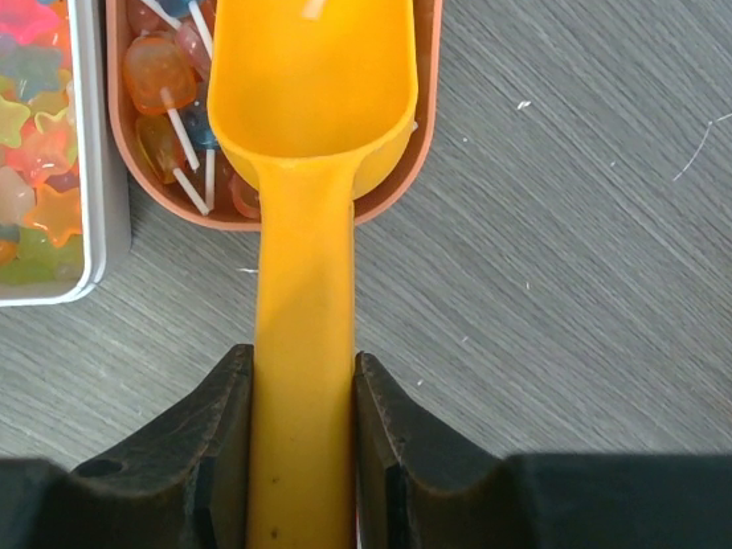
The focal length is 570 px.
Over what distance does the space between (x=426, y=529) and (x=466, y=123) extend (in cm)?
20.7

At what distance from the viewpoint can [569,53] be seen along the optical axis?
24.4cm

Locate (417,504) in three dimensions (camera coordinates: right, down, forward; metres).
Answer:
(0.005, 0.023, 0.058)

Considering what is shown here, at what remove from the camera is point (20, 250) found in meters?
0.187

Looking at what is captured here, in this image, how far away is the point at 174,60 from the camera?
177 millimetres

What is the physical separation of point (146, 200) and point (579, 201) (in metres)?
0.181

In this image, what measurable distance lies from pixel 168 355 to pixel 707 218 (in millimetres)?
246

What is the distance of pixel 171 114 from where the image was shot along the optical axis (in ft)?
0.585

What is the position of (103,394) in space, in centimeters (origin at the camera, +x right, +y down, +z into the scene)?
(-10.7, 4.9, 22.3)

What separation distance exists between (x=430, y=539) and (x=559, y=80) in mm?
230

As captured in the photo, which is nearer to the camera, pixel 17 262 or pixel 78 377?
pixel 17 262

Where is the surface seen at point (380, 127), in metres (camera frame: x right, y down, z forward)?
(0.003, -0.033, 0.131)

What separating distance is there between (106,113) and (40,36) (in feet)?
0.130

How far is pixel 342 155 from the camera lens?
0.411 feet

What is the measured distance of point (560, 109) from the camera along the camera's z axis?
0.810 feet

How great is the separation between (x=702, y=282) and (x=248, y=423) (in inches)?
9.64

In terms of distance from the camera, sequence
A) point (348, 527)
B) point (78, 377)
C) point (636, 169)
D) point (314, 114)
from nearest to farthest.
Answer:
point (348, 527) < point (314, 114) < point (78, 377) < point (636, 169)

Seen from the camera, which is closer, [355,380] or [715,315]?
[355,380]

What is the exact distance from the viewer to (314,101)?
0.438ft

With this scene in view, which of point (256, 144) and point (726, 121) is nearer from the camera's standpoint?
point (256, 144)

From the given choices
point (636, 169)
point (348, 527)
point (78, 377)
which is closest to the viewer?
point (348, 527)

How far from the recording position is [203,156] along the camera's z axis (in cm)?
18.6

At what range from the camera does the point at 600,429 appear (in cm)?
28.1
